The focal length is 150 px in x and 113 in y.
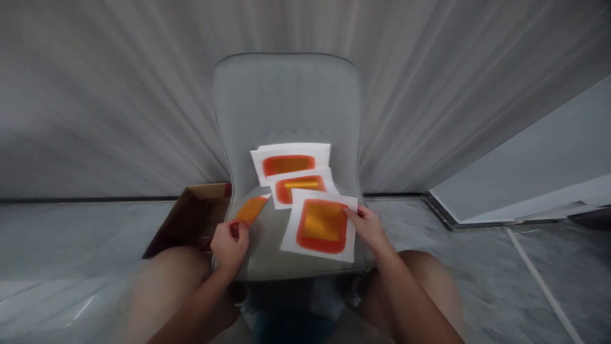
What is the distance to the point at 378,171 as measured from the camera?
0.812 m

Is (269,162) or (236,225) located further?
(269,162)

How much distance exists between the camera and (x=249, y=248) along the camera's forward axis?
1.257 ft

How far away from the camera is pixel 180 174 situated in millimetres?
799

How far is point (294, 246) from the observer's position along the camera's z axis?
0.391m

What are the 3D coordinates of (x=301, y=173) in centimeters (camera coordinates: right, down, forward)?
(-0.8, 0.7, 53.4)

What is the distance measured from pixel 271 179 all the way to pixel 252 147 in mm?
167

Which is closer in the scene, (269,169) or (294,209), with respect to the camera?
(294,209)

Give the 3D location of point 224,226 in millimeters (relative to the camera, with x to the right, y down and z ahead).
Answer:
(-198, 181, 373)

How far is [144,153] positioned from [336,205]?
2.812ft

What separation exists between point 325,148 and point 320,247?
375 mm

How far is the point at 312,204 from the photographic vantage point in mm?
422

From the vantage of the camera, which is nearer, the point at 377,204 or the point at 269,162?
the point at 269,162

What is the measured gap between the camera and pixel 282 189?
1.779 ft

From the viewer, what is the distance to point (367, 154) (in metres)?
0.685

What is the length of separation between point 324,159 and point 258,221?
330 millimetres

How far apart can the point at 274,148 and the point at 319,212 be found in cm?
28.5

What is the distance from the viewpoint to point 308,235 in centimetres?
40.9

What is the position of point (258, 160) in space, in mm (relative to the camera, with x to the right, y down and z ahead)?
(-146, -48, 482)

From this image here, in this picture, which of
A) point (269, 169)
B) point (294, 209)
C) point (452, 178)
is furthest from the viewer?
point (452, 178)

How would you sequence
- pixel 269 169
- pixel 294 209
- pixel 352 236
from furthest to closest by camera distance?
pixel 269 169
pixel 294 209
pixel 352 236

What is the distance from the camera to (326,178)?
538 mm

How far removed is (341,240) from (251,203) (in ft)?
0.986
